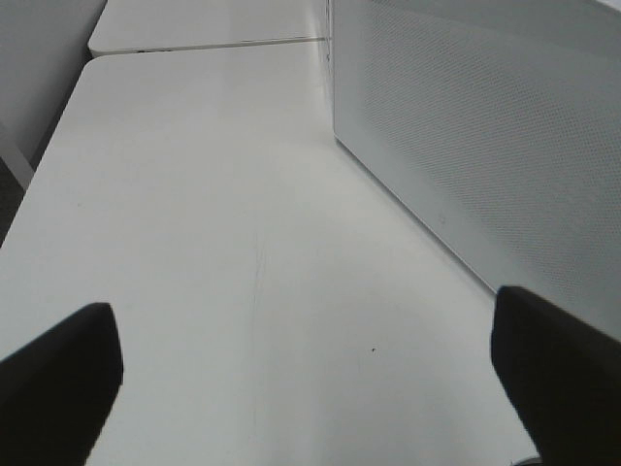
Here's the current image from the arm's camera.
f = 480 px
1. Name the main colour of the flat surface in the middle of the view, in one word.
White
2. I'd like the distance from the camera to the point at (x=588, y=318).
Roughly 32.3 cm from the viewpoint.
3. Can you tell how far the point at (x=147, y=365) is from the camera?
I'd say 39.3 cm.
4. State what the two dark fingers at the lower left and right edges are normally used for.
Grasping and holding objects
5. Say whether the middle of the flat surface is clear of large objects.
Yes, the middle of the surface is clear of large objects.
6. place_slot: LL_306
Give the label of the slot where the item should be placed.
LL_306
